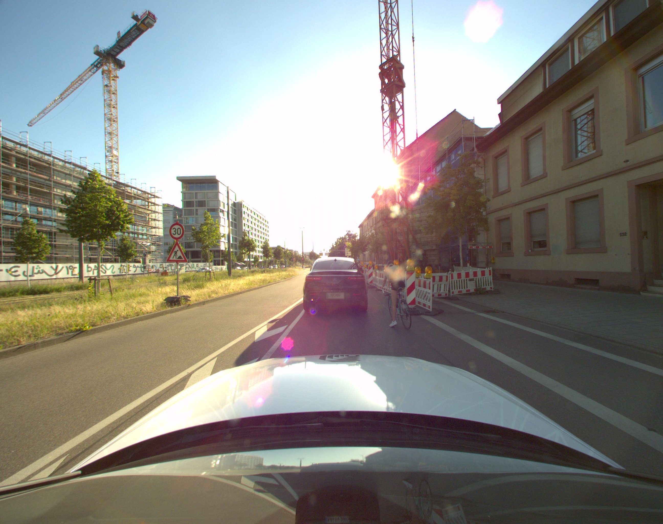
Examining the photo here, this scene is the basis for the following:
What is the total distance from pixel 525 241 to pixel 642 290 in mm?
5041

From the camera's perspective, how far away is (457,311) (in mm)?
7599

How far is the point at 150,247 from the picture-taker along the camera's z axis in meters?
62.5

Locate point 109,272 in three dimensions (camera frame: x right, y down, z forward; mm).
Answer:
(-39849, 2016, 43680)

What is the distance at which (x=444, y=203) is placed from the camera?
11593 millimetres

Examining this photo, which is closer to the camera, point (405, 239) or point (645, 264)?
point (645, 264)

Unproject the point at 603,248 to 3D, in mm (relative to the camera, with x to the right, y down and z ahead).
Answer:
(9864, -428, 9157)

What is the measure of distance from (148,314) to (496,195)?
17.6 m

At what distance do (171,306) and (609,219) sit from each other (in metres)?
15.6

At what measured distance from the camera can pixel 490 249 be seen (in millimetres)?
15478

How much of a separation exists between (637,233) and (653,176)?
178cm

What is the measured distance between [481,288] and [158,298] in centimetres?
1345

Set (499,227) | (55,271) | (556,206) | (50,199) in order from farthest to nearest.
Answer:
1. (50,199)
2. (55,271)
3. (499,227)
4. (556,206)

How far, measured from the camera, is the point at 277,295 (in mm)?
11924

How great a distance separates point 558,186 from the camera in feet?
35.7

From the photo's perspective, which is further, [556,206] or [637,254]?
[556,206]

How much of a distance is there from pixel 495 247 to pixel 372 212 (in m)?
38.5

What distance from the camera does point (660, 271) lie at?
815cm

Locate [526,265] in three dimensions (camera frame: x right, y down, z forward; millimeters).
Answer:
(9784, 238, 12766)

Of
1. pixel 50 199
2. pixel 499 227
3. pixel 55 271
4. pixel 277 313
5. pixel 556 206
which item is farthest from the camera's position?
pixel 50 199

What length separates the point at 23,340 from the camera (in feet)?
15.3

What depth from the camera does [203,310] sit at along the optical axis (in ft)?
26.8

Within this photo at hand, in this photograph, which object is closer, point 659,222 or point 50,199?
point 659,222
